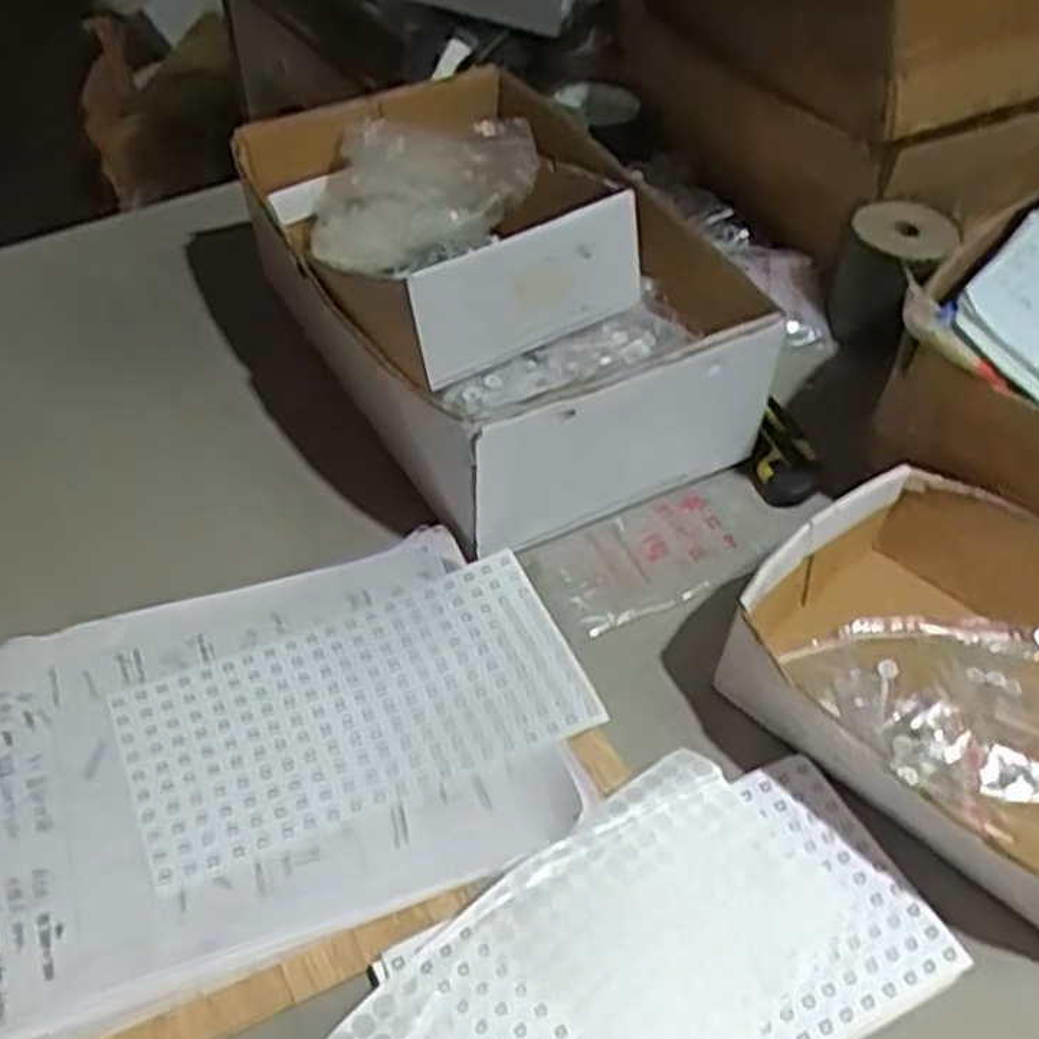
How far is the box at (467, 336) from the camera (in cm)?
65.9
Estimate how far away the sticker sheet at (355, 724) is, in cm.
53.8
